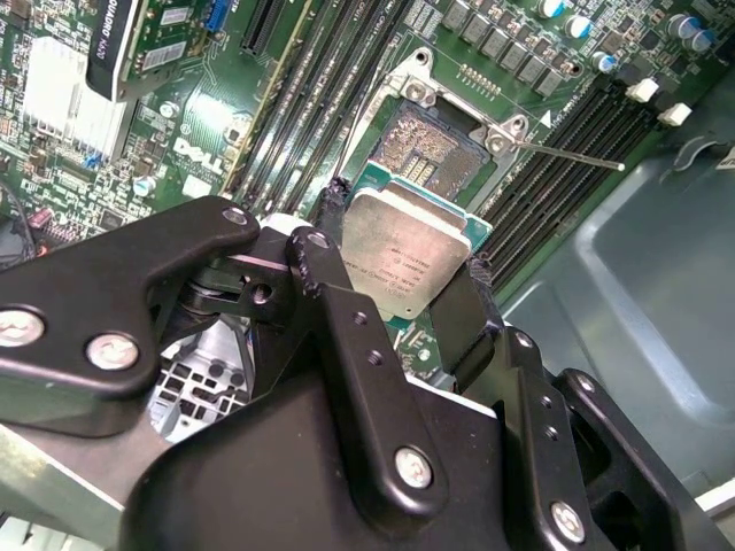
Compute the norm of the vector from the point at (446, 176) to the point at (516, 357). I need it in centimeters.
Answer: 13.7 centimeters.
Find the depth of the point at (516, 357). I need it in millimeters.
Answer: 113 millimeters.
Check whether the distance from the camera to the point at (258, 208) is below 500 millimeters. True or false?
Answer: True.
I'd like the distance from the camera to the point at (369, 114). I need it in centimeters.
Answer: 21.7 centimeters.
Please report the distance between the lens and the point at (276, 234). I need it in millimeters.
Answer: 123 millimeters.
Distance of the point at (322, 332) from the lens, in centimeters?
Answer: 8.6 centimeters.
